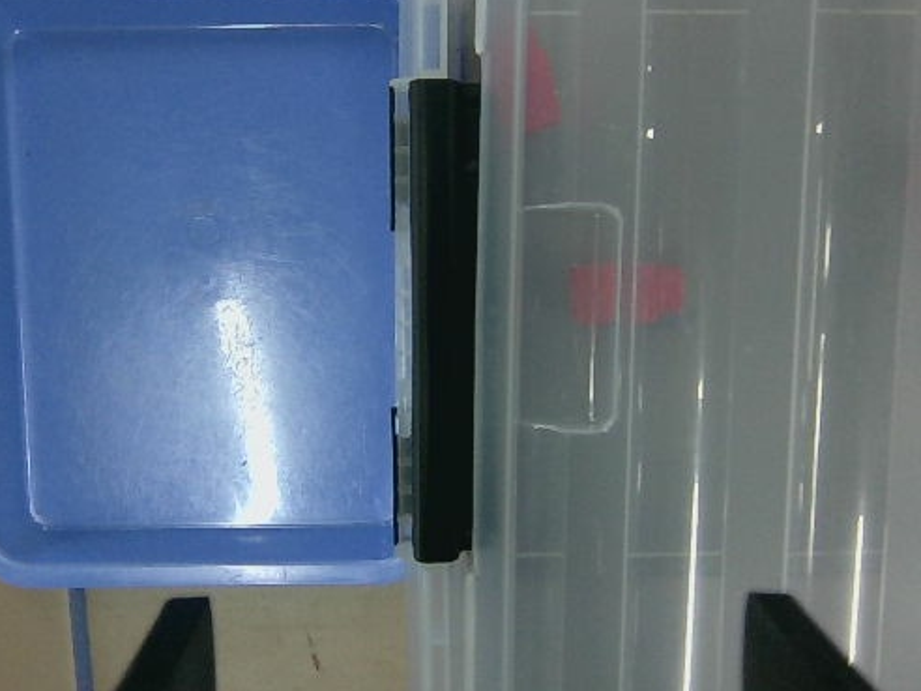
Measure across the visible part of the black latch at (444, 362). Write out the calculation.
Actual size ~ 17.6 cm
Endpoints: (444, 79), (444, 560)
Size in the image = 560 - 79 = 481 px
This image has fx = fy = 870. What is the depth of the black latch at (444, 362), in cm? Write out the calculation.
Distance = focal length * actual size / size in the image = 870 * 17.6 / 481 = 31.8 cm
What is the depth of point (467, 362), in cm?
32.2
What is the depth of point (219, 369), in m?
0.494
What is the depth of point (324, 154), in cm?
48.3
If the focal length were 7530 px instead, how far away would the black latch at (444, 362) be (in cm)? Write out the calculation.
Distance = focal length * actual size / size in the image = 7530 * 17.6 / 481 = 275.5 cm
